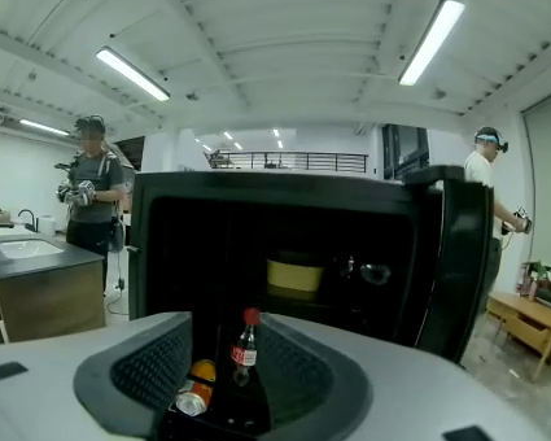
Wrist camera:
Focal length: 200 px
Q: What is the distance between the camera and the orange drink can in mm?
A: 314
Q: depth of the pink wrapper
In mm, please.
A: No pink wrapper visible.
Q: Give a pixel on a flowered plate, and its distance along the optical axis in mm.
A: No flowered plate visible.
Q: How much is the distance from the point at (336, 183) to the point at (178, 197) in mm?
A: 195
